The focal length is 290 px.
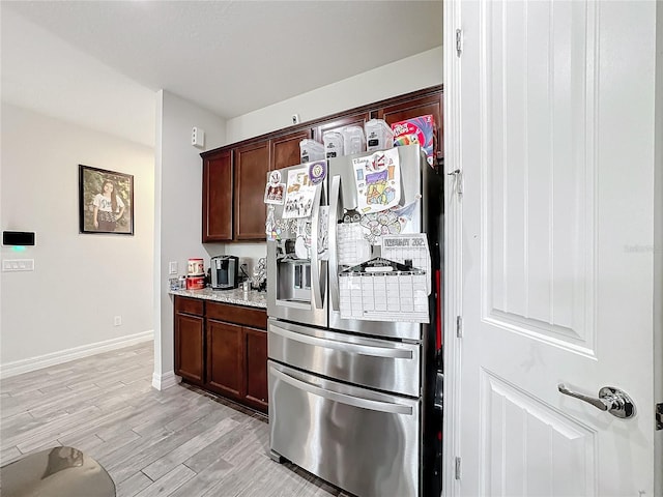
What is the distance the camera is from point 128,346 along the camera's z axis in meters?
3.93

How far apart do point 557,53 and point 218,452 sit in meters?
2.53

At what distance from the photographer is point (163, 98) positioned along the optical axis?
2.79m

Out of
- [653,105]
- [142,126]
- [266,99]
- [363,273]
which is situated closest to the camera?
[653,105]

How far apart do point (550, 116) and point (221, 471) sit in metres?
2.30

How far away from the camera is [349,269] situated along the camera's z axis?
143cm

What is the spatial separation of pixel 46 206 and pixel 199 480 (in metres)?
3.45

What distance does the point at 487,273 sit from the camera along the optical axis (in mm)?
1015

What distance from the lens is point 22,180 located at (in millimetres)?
3047

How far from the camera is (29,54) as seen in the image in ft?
7.39

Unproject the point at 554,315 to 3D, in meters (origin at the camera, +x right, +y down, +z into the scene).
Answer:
(0.61, 0.18, 0.78)

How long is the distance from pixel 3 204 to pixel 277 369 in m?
3.48

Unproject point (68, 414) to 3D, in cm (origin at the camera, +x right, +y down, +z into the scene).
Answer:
(-211, 134, 229)

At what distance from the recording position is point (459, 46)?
1.17 meters

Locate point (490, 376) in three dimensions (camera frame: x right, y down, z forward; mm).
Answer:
(567, 456, 1018)

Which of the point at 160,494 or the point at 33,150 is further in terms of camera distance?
the point at 33,150

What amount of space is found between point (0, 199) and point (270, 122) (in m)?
2.87

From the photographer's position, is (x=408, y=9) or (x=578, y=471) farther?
(x=408, y=9)

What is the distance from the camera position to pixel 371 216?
4.52ft

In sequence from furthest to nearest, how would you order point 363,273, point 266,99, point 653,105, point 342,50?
point 266,99 → point 342,50 → point 363,273 → point 653,105

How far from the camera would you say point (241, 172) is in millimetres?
2854

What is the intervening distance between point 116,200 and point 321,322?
3.78m
